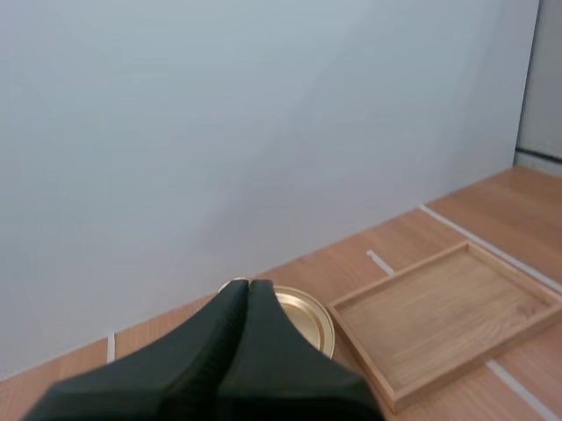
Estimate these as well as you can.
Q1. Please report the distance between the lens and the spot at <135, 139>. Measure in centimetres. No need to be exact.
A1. 44 centimetres

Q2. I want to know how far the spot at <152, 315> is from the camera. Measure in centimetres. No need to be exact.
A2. 57 centimetres

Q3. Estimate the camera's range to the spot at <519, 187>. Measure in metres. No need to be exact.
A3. 0.68 metres

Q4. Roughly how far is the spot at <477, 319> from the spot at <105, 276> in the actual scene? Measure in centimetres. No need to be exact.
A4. 52 centimetres

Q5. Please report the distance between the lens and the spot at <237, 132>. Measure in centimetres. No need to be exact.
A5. 48 centimetres

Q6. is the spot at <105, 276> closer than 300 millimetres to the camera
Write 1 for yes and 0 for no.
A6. 0

